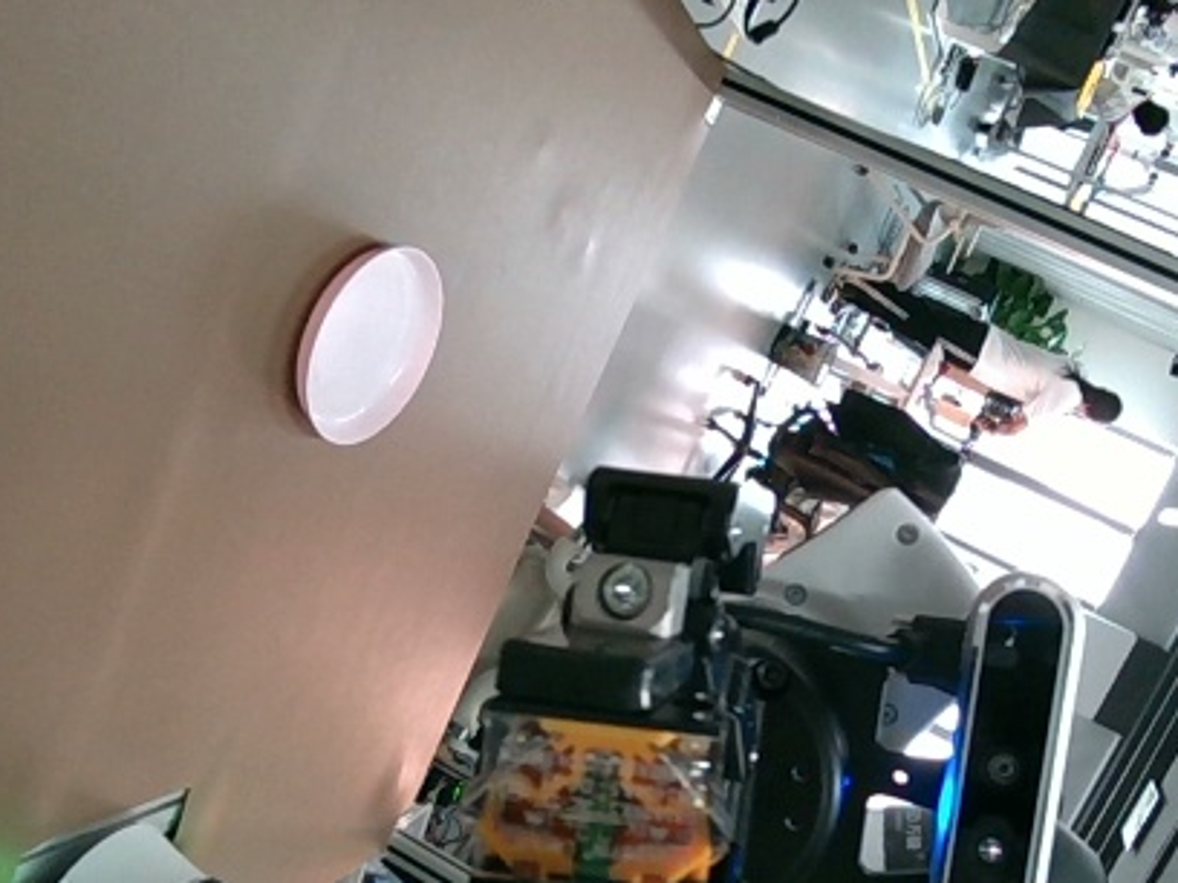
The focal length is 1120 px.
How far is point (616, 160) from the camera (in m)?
1.28
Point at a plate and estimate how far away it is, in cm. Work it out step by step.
Position in the image: (371, 330)
Edges: (328, 441), (406, 248)
Size in the image = sqrt((406 - 328)**2 + (441 - 248)**2) = 208 px
Physical size ~ 17.9 cm
Distance from the camera = focal length * physical size / size in the image = 1120 * 17.9 / 208 = 96.4 cm
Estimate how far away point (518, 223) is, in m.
1.14
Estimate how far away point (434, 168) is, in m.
0.96
